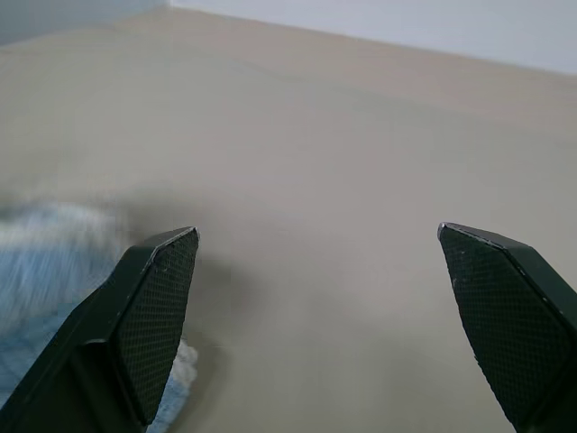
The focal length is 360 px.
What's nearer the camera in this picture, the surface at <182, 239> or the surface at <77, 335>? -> surface at <77, 335>
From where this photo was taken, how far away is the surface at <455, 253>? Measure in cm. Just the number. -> 9.4
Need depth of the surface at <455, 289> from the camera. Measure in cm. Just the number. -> 9.4
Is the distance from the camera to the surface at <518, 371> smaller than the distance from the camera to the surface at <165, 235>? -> yep
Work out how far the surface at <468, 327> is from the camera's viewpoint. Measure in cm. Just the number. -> 8.7
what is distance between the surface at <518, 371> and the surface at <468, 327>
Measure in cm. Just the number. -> 1.8
